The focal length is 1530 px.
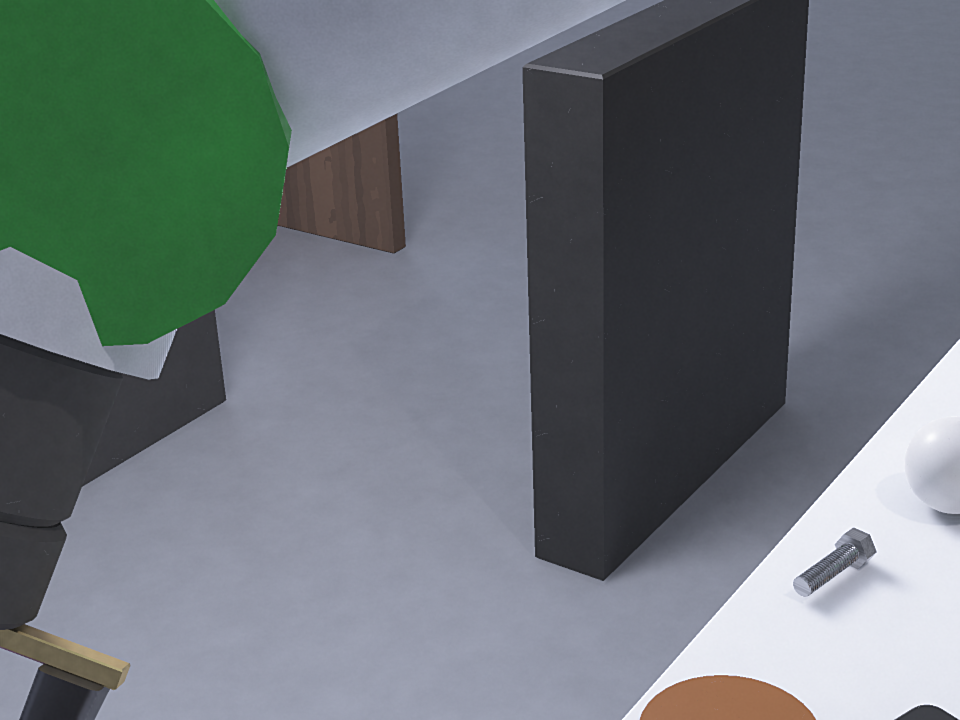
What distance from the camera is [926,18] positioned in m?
4.725

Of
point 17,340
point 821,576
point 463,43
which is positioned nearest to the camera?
point 463,43

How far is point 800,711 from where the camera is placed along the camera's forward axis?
74.3 centimetres

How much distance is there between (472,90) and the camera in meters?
4.231

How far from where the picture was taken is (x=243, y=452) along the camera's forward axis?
8.173 feet

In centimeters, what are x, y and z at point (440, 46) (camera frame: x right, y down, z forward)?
(-0.9, -7.5, 36.5)

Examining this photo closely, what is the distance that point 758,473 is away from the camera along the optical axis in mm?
2373

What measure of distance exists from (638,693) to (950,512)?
42.60 inches

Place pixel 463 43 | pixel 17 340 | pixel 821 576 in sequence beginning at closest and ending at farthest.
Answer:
1. pixel 463 43
2. pixel 17 340
3. pixel 821 576

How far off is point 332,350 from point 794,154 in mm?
934

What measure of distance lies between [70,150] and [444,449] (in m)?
2.115

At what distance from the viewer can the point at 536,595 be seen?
83.02 inches

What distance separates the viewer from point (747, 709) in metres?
0.746

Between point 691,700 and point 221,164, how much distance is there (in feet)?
1.533

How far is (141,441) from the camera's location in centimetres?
249.6

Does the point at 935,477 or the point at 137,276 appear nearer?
the point at 137,276

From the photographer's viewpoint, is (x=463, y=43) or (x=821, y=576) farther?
(x=821, y=576)

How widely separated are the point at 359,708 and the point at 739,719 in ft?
4.036

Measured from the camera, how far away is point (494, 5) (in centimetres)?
35.5

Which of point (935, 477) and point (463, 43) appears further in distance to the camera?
point (935, 477)

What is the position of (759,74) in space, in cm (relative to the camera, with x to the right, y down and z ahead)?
(39.6, -40.4, 217.1)

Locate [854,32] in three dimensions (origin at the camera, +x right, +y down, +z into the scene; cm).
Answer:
(112.7, -98.5, 461.3)

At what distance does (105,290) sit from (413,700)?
5.236ft
